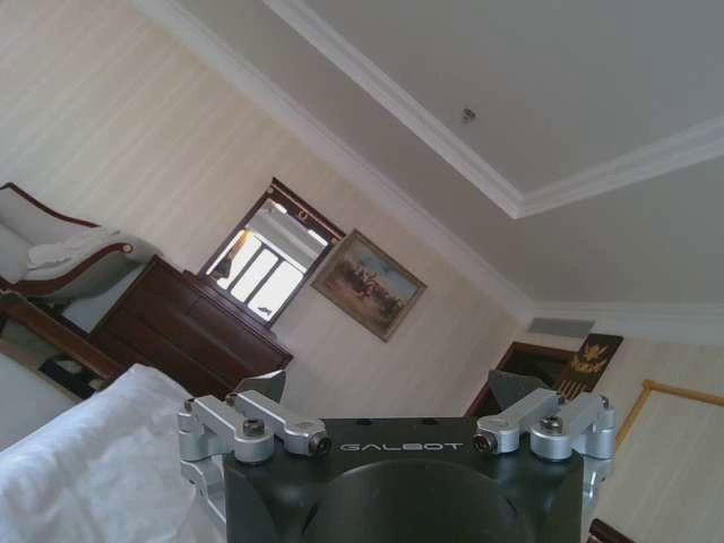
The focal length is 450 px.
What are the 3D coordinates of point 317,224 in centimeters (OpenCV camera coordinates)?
(-36.3, -41.4, 355.4)

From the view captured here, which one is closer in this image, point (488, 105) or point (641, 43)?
point (641, 43)

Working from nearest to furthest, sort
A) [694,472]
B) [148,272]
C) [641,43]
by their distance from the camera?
[641,43] < [694,472] < [148,272]

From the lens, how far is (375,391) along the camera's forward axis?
3661 millimetres

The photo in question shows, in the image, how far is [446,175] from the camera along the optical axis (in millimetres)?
3060

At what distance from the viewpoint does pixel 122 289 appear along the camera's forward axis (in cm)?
309.2

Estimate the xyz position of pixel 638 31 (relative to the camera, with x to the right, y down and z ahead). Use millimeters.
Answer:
(973, -866, 1559)

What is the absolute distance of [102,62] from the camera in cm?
331.8

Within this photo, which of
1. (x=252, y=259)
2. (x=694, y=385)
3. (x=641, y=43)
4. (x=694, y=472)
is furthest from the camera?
(x=252, y=259)

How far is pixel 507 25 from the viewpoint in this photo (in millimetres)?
1872

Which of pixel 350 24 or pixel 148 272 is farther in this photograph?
pixel 148 272

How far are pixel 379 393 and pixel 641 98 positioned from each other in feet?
8.900

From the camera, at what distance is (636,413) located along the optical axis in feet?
7.839

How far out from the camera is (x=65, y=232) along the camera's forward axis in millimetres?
3120

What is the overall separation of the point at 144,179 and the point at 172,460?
2.829m

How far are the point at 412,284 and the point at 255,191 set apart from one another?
148.9 cm

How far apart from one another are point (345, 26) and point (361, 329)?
7.155ft

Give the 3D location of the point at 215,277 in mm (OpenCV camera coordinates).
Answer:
(-1122, 9, 3393)

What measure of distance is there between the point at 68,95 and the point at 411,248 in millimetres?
2848

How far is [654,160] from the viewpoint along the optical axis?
1903 millimetres

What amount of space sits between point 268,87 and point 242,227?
1.139m

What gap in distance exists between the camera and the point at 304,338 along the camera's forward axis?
3.557m
